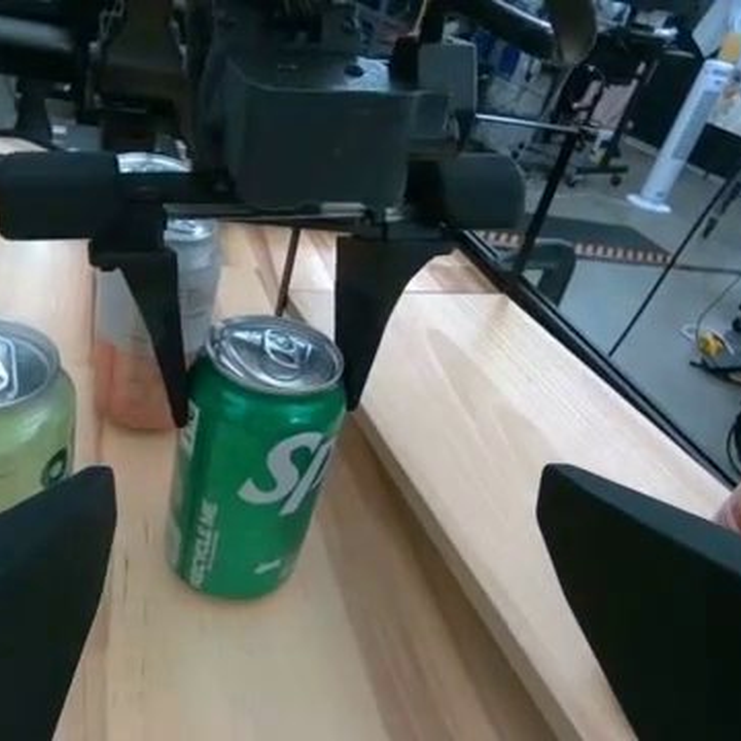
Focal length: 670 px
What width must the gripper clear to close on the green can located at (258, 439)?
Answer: 0.061 m
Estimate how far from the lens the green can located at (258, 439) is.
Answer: 0.257 m
